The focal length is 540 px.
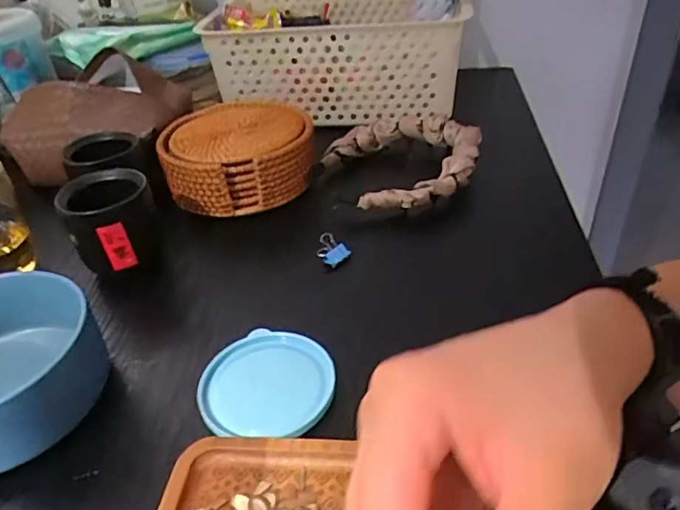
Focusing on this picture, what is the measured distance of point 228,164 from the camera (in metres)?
0.47

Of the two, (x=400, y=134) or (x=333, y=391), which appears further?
(x=400, y=134)

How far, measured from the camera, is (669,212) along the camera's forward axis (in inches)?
58.09

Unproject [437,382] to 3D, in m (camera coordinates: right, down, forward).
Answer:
(0.029, 0.038, 0.159)

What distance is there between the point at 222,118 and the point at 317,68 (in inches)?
4.99

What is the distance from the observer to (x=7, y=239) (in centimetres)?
44.8

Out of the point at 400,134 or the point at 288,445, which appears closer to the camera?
the point at 288,445

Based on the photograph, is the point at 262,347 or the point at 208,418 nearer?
the point at 208,418

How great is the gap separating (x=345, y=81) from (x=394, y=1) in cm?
22.1

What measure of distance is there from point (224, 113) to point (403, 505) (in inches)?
18.71

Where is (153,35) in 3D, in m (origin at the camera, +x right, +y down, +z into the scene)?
(-0.213, -0.251, 0.617)

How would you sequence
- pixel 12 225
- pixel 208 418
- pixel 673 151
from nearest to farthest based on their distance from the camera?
1. pixel 208 418
2. pixel 12 225
3. pixel 673 151

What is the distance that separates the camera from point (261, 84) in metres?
0.61

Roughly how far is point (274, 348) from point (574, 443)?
0.23m

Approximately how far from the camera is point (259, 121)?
518 mm

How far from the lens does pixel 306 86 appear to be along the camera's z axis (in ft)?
1.98

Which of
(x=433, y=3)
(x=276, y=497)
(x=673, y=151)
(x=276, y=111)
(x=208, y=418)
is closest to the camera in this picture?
(x=276, y=497)

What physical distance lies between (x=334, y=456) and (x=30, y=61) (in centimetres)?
57.2

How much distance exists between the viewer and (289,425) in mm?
310

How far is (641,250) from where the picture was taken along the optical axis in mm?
1534

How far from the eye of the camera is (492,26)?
768 mm

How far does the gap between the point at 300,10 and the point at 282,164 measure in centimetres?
36.8

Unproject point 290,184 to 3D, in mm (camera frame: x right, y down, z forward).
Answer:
(-46, -65, 496)
